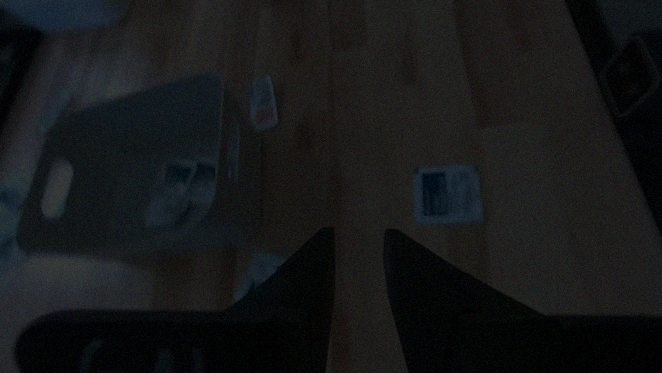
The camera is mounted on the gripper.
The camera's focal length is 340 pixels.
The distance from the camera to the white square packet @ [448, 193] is 27.0 cm.
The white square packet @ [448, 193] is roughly 5.3 cm across.
